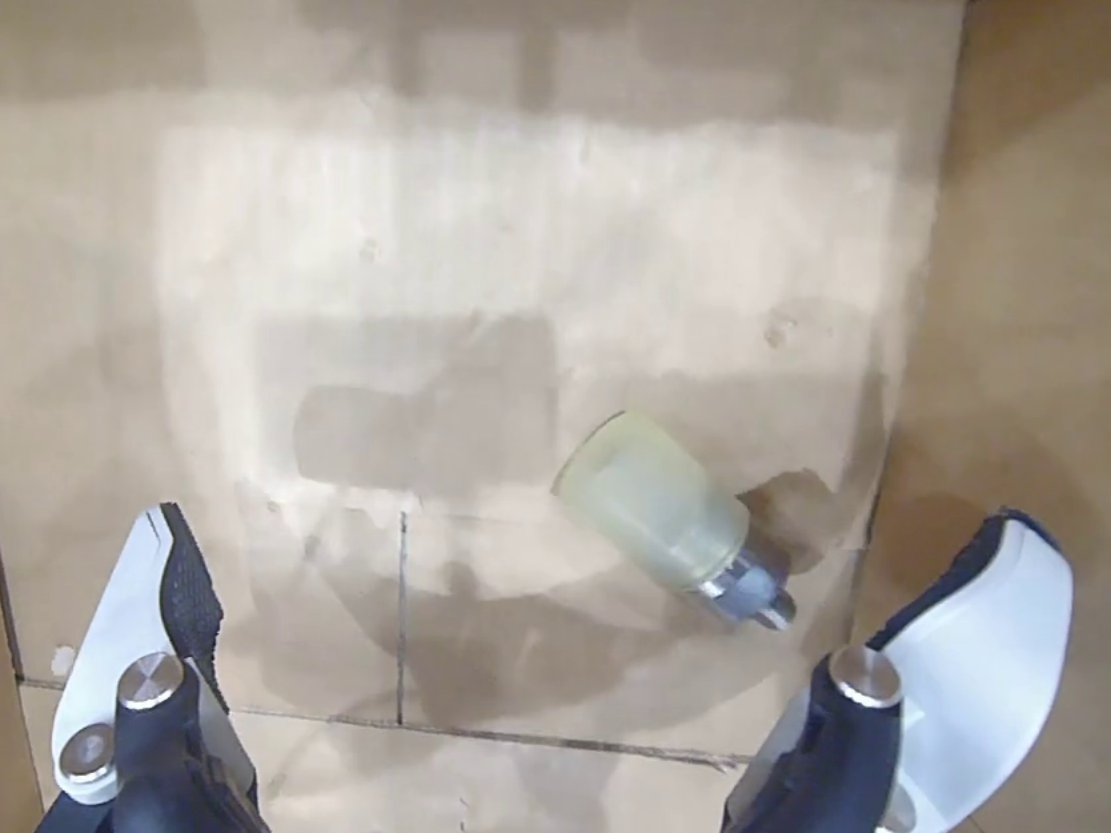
The small pale yellowish bottle is roughly 2.6cm across.
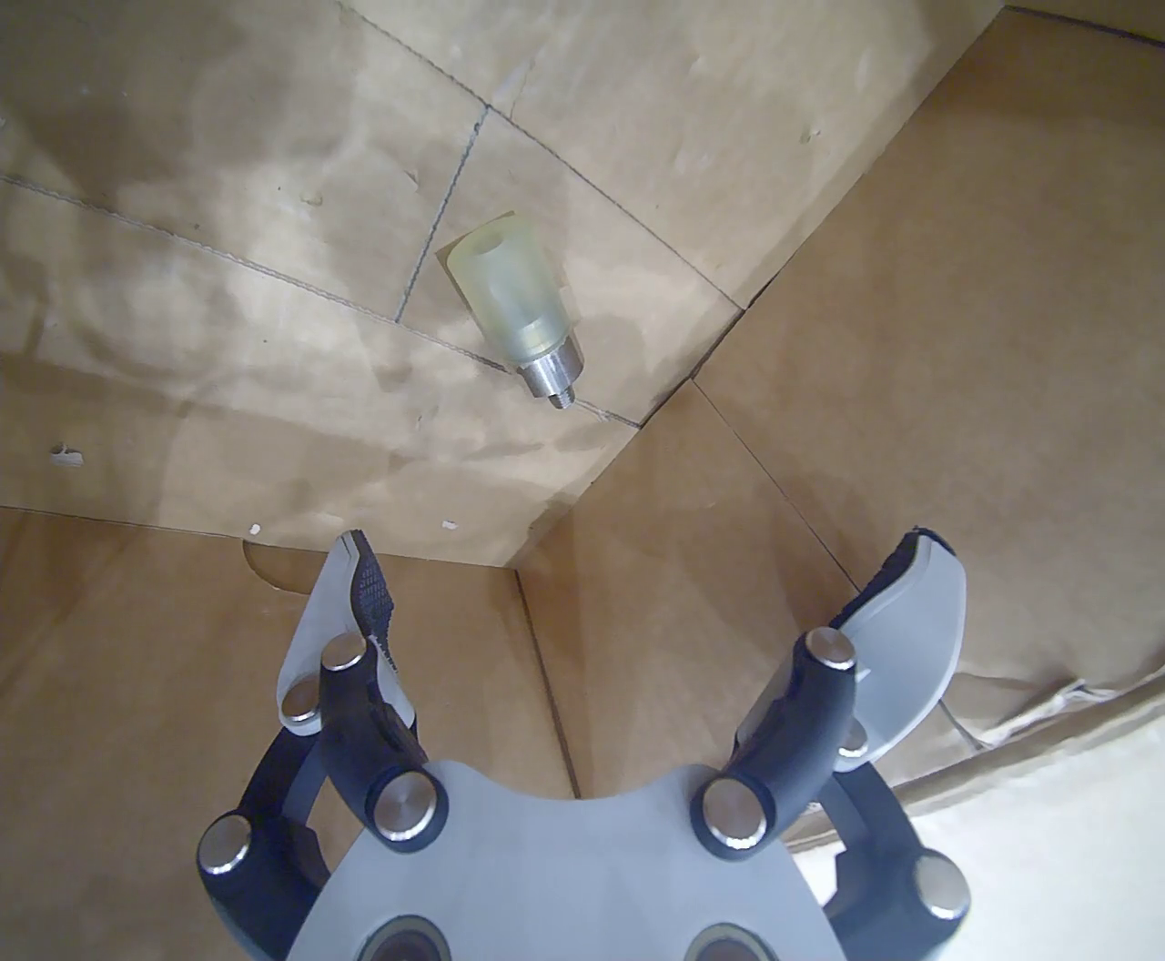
The translucent cylinder is roughly 2.6cm across.
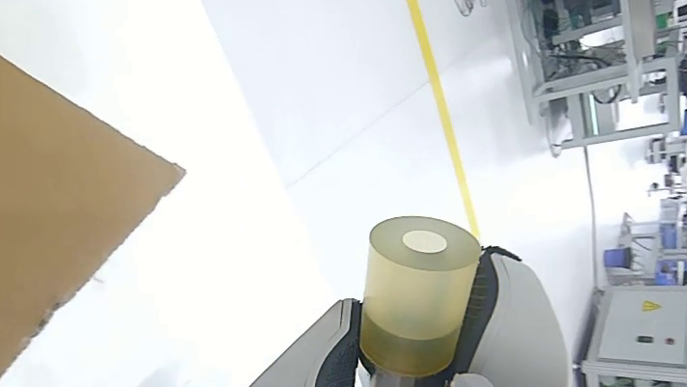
The yellowish cylinder is roughly 2.3cm across.
